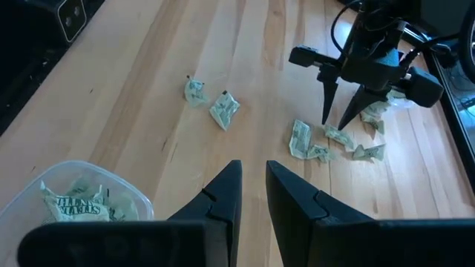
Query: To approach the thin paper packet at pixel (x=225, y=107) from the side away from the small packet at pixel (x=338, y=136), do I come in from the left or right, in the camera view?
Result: left
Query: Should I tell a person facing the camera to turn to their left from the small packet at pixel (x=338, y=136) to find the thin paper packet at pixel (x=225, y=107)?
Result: no
